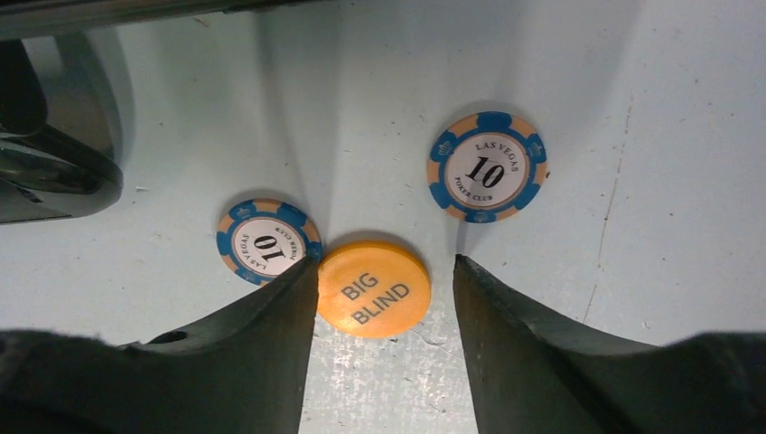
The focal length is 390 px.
- How far to the side of the end effector does the orange button lie? Report lengths in m.
- Left: 0.004 m
